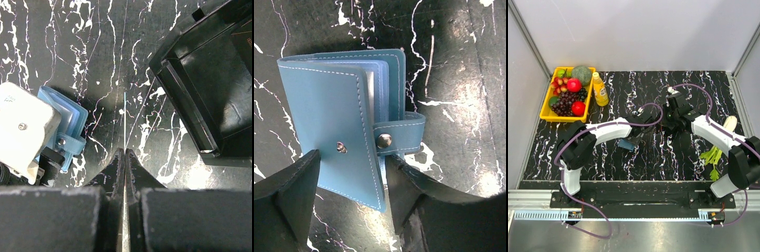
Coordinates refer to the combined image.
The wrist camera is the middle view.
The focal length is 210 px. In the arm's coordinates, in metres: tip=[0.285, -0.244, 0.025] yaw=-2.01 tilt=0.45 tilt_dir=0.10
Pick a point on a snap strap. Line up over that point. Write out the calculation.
Snap strap: pixel (398, 137)
Spot straight below the gripper: (351, 154)
Gap right in the picture: about 0.031 m
Gap up in the picture: about 0.026 m
Picture right, in the arm's axes = (cos(yaw), sin(yaw)) = (cos(-2.01), sin(-2.01)) = (-0.425, -0.905)
Picture up, in the arm's axes = (-sin(yaw), cos(yaw)) = (0.905, -0.425)
Move = gap right * picture right + gap up * picture up = 0.031 * (-0.425, -0.905) + 0.026 * (0.905, -0.425) = (0.010, -0.039) m
New position = tip + move = (0.285, -0.244) + (0.010, -0.039) = (0.295, -0.283) m
Length of the move = sqrt(0.010^2 + (-0.039)^2) = 0.040 m
Already lined up (within 0.02 m)? 0.040 >= 0.02, so no
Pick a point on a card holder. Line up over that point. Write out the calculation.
Card holder: pixel (344, 120)
Spot straight below the gripper: (351, 154)
Gap right in the picture: about 0.001 m
Gap up in the picture: about 0.038 m
Picture right, in the arm's axes = (cos(yaw), sin(yaw)) = (cos(-2.01), sin(-2.01)) = (-0.425, -0.905)
Picture up, in the arm's axes = (-sin(yaw), cos(yaw)) = (0.905, -0.425)
Move = gap right * picture right + gap up * picture up = 0.001 * (-0.425, -0.905) + 0.038 * (0.905, -0.425) = (0.034, -0.017) m
New position = tip + move = (0.285, -0.244) + (0.034, -0.017) = (0.319, -0.261) m
Length of the move = sqrt(0.034^2 + (-0.017)^2) = 0.038 m
Already lined up (within 0.02 m)? 0.038 >= 0.02, so no
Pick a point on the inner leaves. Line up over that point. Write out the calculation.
Inner leaves: pixel (381, 89)
Spot straight below the gripper: (351, 154)
Gap right in the picture: about 0.018 m
Gap up in the picture: about 0.051 m
Picture right, in the arm's axes = (cos(yaw), sin(yaw)) = (cos(-2.01), sin(-2.01)) = (-0.425, -0.905)
Picture up, in the arm's axes = (-sin(yaw), cos(yaw)) = (0.905, -0.425)
Move = gap right * picture right + gap up * picture up = 0.018 * (-0.425, -0.905) + 0.051 * (0.905, -0.425) = (0.039, -0.038) m
New position = tip + move = (0.285, -0.244) + (0.039, -0.038) = (0.324, -0.282) m
Length of the move = sqrt(0.039^2 + (-0.038)^2) = 0.054 m
Already lined up (within 0.02 m)? 0.054 >= 0.02, so no
